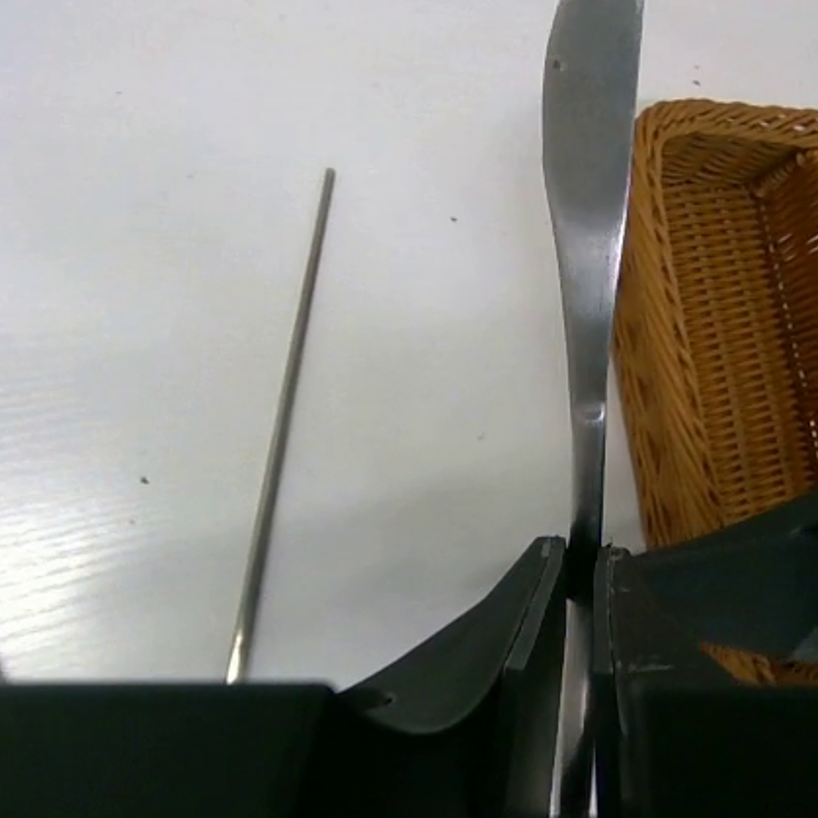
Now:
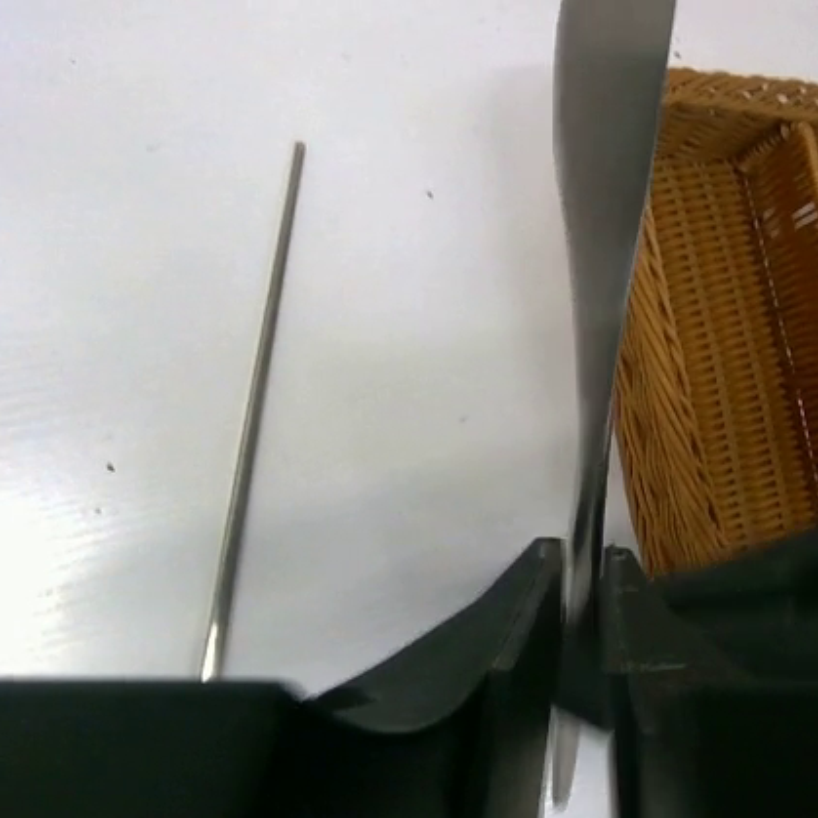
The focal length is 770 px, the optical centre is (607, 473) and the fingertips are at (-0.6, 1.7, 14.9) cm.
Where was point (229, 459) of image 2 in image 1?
[257, 472]
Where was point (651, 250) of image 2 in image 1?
[666, 275]
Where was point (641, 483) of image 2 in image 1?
[653, 499]
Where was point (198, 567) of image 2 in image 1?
[225, 574]
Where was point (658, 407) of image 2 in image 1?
[672, 427]
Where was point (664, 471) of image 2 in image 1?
[676, 492]
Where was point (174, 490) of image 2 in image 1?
[204, 502]
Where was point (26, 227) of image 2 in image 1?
[71, 250]
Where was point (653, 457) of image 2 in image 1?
[665, 476]
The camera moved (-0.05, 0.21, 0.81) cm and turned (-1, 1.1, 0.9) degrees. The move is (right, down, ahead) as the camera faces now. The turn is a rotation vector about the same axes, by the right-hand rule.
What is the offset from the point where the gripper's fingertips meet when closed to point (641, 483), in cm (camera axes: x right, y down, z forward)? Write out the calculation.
Same point in image 1: (653, 499)
Lens distortion: small
Without the rotation = (653, 499) rotated by (1, -1.1, -0.9) degrees = (638, 485)
Disparity in x = 638 - 641 = -3 px, too small to triangulate
Depth by eye ≈ 35.5 cm
Right of the camera = (x - centre x) * depth / focal length = (641 - 607) * 35.5 / 770 = 1.6 cm
Down from the camera = (y - centre y) * depth / focal length = (483 - 473) * 35.5 / 770 = 0.5 cm
From the fingertips = (right, down, depth) - fingertips = (1.6, 0.5, 35.5) - (-0.6, 1.7, 14.9) = (2.2, -1.2, 20.6) cm
Between the fingers? no
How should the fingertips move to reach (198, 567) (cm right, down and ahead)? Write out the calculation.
Same point in image 1: (225, 574)
Lens distortion: small
Without the rotation = (225, 574) rotated by (1, -1.1, -0.9) degrees = (209, 567)
Disparity in x = 209 - 198 = 11 px
Pixels from centre = 209 - 607 = -398 px
Depth = (focal length * move right - pixels from centre * move ahead) / disparity = (770 * (-0.05) - (-398) * 0.81) / 11 = (-38.5 - (-322.38)) / 11 = 283.88 / 11 = 25.8 cm
Right of the camera ≈ -13.9 cm
Down from the camera ≈ 3.2 cm
From the fingertips = (right, down, depth) - fingertips = (-13.9, 3.2, 25.8) - (-0.6, 1.7, 14.9) = (-13.3, 1.5, 10.9) cm
Between the fingers? no
